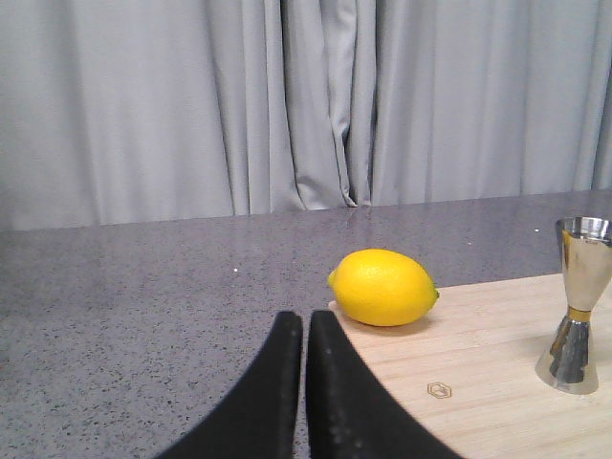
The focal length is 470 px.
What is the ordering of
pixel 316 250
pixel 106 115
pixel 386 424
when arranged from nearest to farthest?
pixel 386 424
pixel 316 250
pixel 106 115

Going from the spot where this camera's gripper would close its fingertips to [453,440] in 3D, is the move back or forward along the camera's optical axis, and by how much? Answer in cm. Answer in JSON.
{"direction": "forward", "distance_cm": 17.3}

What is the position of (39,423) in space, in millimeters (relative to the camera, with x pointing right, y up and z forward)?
(-181, -145, 323)

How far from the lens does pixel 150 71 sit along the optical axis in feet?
2.156

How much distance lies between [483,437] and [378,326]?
0.423ft

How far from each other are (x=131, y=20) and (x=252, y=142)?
9.00 inches

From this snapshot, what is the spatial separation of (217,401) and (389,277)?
159mm

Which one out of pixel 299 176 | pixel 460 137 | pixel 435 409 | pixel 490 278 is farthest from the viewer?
pixel 460 137

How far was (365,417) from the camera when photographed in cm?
7.2

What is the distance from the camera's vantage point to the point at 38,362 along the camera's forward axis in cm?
38.7

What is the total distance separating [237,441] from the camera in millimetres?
65

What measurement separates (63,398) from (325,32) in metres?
0.559

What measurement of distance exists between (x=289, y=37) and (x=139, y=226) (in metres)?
0.351

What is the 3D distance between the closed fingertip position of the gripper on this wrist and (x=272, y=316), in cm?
34.9

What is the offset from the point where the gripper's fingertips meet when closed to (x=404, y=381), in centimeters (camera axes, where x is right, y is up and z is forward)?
(7.0, -8.9, 22.3)

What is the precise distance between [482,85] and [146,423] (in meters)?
0.710

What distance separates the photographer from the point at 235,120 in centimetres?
71.5

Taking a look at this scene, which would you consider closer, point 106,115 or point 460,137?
point 106,115

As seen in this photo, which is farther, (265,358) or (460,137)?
(460,137)

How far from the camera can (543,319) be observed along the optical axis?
0.426m

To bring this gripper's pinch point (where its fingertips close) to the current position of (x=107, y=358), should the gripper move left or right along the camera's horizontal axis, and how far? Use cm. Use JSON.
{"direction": "left", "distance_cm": 16.4}

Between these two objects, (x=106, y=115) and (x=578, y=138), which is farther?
(x=578, y=138)

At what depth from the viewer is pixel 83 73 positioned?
65.6 centimetres

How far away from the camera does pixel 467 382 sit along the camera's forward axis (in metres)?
0.340

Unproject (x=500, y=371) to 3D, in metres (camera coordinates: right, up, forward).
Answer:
(0.145, -0.120, 0.355)

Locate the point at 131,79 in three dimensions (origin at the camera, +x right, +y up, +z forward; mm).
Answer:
(-246, 183, 668)

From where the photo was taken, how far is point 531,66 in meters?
0.807
